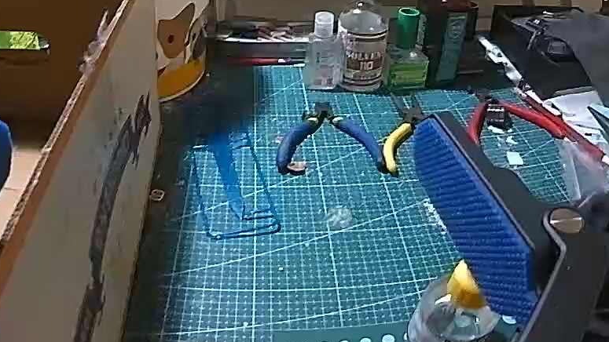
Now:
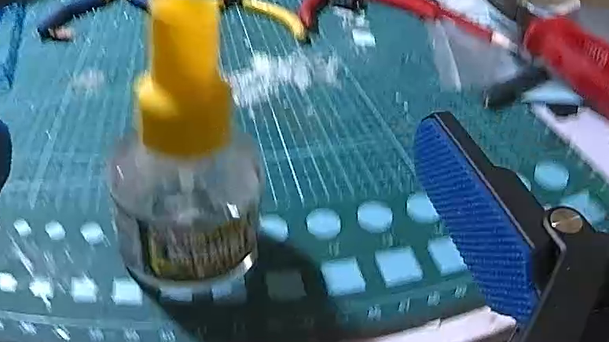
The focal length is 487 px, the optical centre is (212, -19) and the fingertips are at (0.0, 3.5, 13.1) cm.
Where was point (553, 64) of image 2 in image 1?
out of view
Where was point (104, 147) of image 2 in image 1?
[373, 274]
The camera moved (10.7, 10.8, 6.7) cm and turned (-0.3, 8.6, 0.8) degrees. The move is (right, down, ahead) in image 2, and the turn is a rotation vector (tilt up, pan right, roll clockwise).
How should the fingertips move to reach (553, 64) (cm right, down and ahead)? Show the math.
Same point in image 1: out of view, so can't triangulate
Depth ≈ 22.5 cm
Right of the camera ≈ 19.4 cm
Down from the camera ≈ 4.8 cm
From the fingertips = (right, down, depth) − fingertips = (19.4, 4.8, 22.5) − (0.0, 3.5, 13.1) = (19.4, 1.3, 9.4) cm
Is that point where the fingertips would close? no
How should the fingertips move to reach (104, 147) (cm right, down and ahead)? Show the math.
Same point in image 1: (373, 274)
Lens distortion: too large to triangulate
Depth ≈ 18.9 cm
Right of the camera ≈ -4.5 cm
Down from the camera ≈ 6.8 cm
From the fingertips = (right, down, depth) − fingertips = (-4.5, 6.8, 18.9) − (0.0, 3.5, 13.1) = (-4.5, 3.3, 5.8) cm
Is that point where the fingertips would close? no
